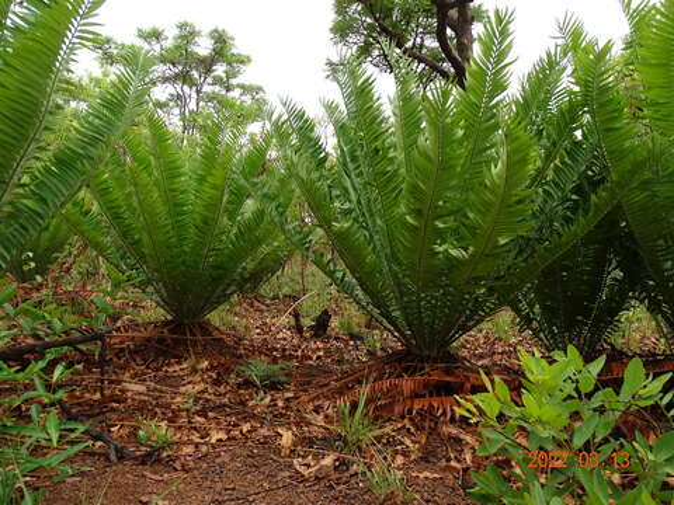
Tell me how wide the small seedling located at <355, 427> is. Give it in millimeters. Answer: 205 mm
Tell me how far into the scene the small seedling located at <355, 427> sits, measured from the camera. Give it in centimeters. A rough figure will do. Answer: 271 cm
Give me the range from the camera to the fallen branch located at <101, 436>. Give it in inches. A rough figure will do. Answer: 100 in
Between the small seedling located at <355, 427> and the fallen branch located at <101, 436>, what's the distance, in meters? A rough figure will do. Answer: 0.95 m
